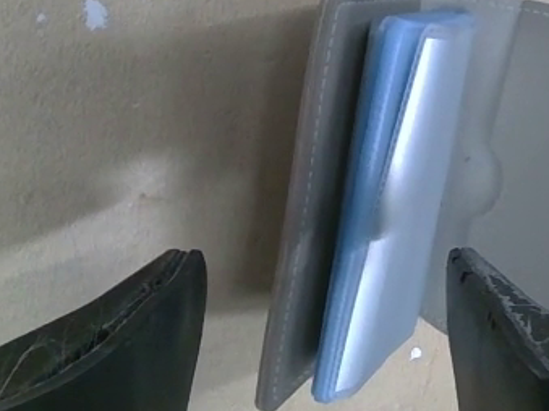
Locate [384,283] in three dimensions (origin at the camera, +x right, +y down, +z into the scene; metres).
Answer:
(0.027, 0.019, 0.168)

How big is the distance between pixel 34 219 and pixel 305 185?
0.061 metres

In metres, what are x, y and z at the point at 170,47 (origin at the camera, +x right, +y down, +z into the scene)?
(-0.023, -0.036, 0.162)

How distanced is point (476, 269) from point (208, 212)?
3.19 inches

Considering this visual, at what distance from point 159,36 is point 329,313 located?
0.075 metres

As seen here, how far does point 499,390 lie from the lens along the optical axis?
0.094 metres

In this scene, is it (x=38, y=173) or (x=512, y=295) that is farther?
(x=38, y=173)

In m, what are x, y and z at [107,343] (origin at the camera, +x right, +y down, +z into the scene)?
(-0.021, 0.018, 0.095)

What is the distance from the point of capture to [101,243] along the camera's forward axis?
0.568 feet

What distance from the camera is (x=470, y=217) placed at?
0.627 ft

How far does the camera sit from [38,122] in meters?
0.155

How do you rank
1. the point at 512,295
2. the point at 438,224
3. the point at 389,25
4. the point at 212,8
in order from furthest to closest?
the point at 438,224, the point at 212,8, the point at 389,25, the point at 512,295

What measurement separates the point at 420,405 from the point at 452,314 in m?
0.141

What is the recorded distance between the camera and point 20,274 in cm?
16.6

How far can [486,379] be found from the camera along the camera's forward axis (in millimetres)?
103

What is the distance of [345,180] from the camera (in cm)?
15.7

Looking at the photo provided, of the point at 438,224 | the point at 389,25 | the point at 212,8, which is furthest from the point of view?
the point at 438,224

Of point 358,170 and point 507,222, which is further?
point 507,222

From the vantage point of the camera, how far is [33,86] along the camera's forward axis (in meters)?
0.151

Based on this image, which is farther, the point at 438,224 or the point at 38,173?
the point at 438,224

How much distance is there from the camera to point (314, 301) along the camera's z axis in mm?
169

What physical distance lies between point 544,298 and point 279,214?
0.077 meters

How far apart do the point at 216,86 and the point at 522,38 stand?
0.270 feet
